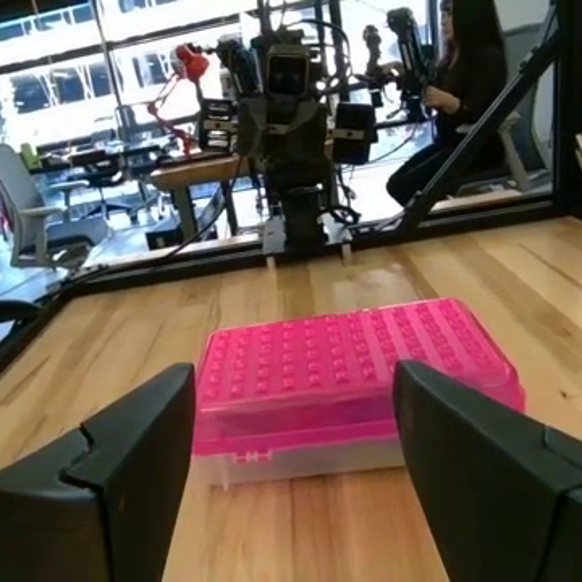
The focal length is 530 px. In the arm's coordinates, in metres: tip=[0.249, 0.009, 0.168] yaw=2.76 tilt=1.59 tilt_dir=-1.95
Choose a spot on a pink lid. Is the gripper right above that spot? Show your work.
Pink lid: pixel (295, 377)
Where the gripper would land: below the picture
Error right in the picture ≈ -0.001 m
Error up in the picture ≈ 0.206 m
Picture right, in the arm's axes = (cos(yaw), sin(yaw)) = (cos(2.76), sin(2.76)) = (-0.928, 0.372)
Picture up, in the arm's axes = (-sin(yaw), cos(yaw)) = (-0.372, -0.928)
Move = error right × picture right + error up × picture up = -0.001 × (-0.928, 0.372) + 0.206 × (-0.372, -0.928) = (-0.076, -0.192) m
Goal = tip + move = (0.249, 0.009) + (-0.076, -0.192) = (0.173, -0.183) m
Length of the move = √((-0.076)² + (-0.192)²) = 0.206 m
Lined up (within 0.02 m)? 0.206 ≥ 0.02, so no
